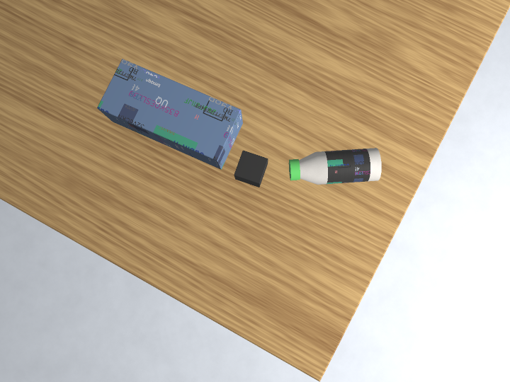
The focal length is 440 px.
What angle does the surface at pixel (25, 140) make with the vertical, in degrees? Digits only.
90
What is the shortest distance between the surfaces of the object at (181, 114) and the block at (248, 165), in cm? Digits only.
2.2
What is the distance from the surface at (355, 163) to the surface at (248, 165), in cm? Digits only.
14.8
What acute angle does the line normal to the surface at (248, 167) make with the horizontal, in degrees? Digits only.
90
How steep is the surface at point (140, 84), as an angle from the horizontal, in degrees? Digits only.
0
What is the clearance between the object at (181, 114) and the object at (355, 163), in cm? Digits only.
8.6
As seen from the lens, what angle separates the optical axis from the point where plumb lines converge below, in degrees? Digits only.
8
